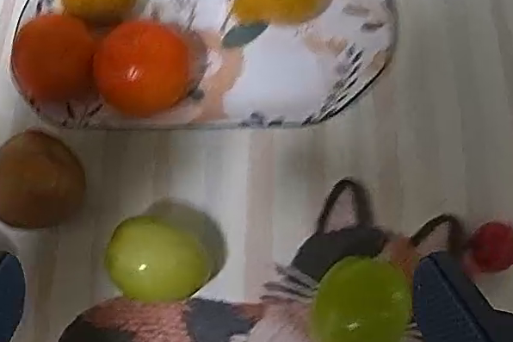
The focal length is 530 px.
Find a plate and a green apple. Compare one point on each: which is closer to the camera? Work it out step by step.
Plate: pixel (260, 75), depth ~ 35.7 cm
Green apple: pixel (155, 262), depth ~ 28.2 cm
Comparison: 28.2 < 35.7
Closer: green apple
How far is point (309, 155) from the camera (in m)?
0.34
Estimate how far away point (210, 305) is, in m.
0.31
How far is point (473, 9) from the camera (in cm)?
35.4
